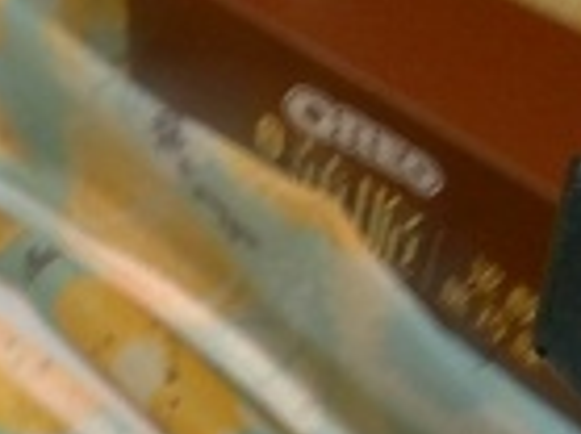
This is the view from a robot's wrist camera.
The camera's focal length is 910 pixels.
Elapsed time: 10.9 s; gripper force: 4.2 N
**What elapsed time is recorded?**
The recorded elapsed time is 10.9 s.

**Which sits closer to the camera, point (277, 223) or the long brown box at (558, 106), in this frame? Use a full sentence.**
Looking at point (277, 223) and the long brown box at (558, 106), what sits nearer the lens is point (277, 223).

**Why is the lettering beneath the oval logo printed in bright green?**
The lettering beneath the oval logo is not bright green; it is gold-coloured.

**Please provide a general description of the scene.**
The image is a blurry close-up of a brown box bearing a pale oval logo and gold-coloured lettering. In front of it lies a folded or layered material patterned in yellow, pale blue and white. Part of a dark object is visible at the right edge.

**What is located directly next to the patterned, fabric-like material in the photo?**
A brown box with printed lettering.

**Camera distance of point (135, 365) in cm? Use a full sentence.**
Point (135, 365) appears at a camera distance of 17.5 centimetres.

